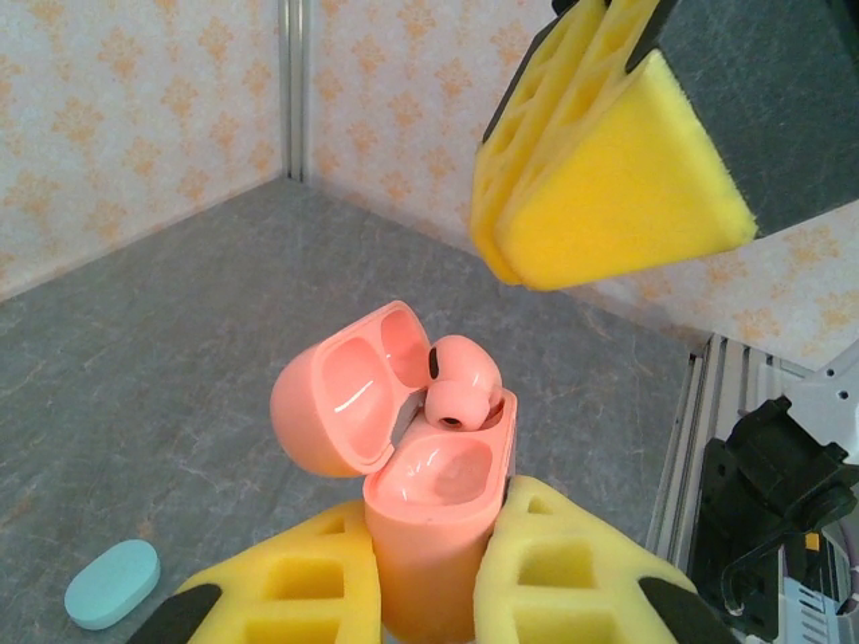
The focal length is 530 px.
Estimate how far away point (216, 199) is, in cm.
82.0
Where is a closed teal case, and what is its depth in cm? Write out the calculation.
Location: (113, 585)
Opposite edges: (94, 561), (133, 608)
Span in the image = sqrt((133 - 94)^2 + (608 - 561)^2) = 61 px
Physical span ≈ 4.3 cm
Depth = focal length * physical span / span in the image = 530 * 4.3 / 61 = 37.4 cm
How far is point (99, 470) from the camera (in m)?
0.446
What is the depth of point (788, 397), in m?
0.401
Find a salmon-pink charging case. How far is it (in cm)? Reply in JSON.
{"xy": [430, 510], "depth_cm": 7.4}
